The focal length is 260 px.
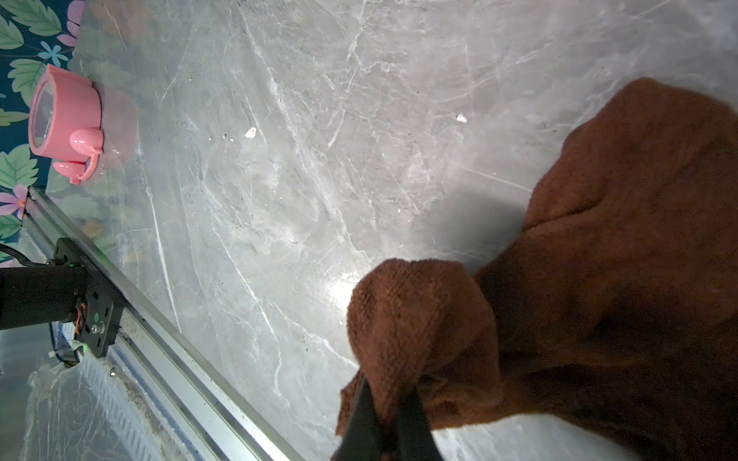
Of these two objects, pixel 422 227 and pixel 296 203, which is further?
pixel 296 203

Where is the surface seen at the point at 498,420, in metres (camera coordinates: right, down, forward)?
(0.058, 0.087, 0.124)

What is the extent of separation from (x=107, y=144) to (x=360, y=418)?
489 millimetres

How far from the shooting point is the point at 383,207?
164mm

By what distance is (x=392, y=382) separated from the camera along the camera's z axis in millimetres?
73

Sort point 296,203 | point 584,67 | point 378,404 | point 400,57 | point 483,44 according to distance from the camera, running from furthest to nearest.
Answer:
1. point 296,203
2. point 400,57
3. point 483,44
4. point 584,67
5. point 378,404

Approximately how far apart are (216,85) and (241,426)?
284 mm

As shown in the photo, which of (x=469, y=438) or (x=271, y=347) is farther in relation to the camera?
(x=271, y=347)

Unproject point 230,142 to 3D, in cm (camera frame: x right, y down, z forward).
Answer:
(-13.4, -7.1, 23.6)

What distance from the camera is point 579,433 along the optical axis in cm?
11.6

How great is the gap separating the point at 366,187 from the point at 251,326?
0.14m

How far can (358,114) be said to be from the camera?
0.18m

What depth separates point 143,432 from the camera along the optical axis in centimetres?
26.4

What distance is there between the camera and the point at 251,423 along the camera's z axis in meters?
0.20

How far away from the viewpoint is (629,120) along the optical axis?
0.11m

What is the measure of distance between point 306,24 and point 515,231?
20.8 centimetres

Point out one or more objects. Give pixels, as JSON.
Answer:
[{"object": "brown cloth", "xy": [598, 260]}]

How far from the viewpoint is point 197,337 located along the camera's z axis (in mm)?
239
